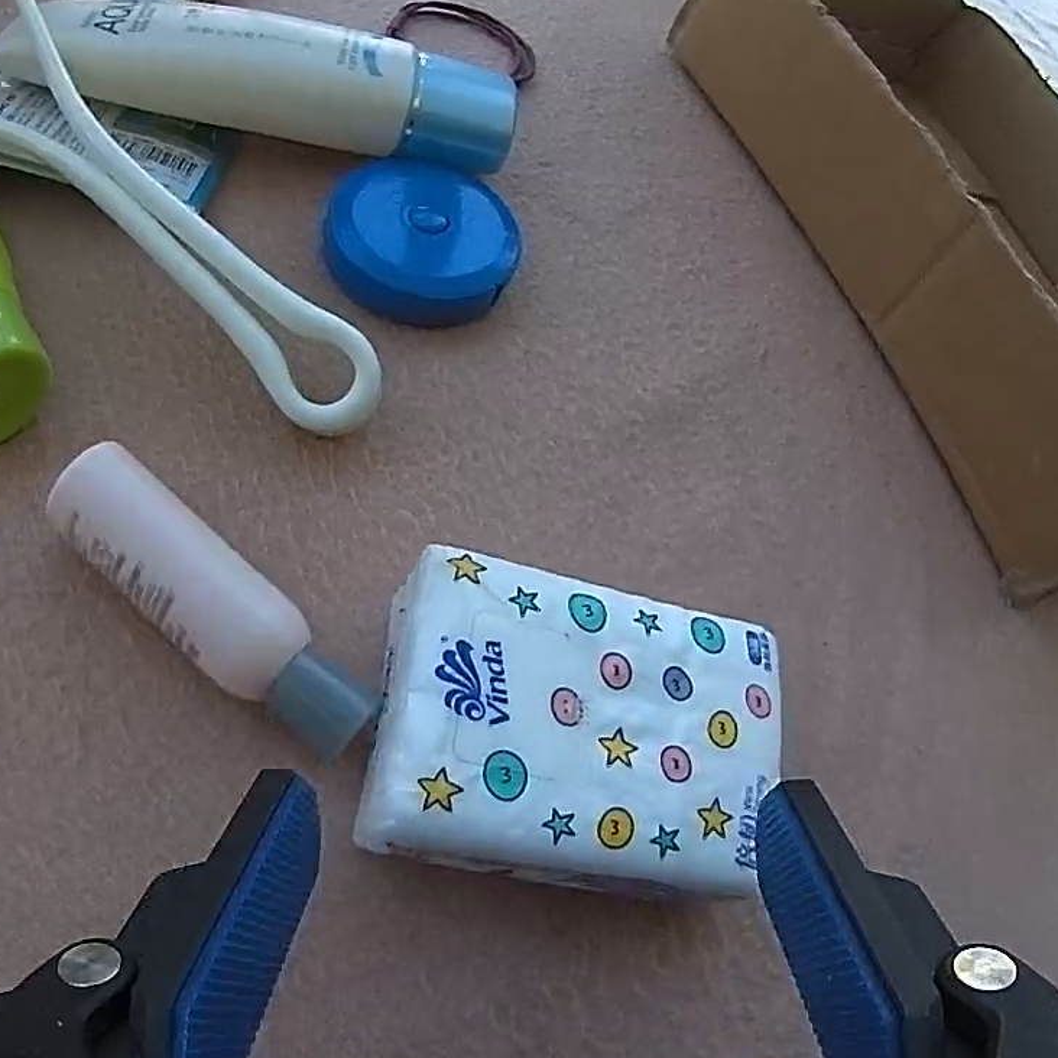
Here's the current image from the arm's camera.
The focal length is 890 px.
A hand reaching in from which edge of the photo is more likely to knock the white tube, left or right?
Left
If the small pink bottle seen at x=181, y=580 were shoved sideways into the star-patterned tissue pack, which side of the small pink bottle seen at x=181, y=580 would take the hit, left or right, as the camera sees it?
Right
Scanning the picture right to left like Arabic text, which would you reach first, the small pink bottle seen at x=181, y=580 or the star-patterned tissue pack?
The star-patterned tissue pack
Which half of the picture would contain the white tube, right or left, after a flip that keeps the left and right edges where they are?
Left
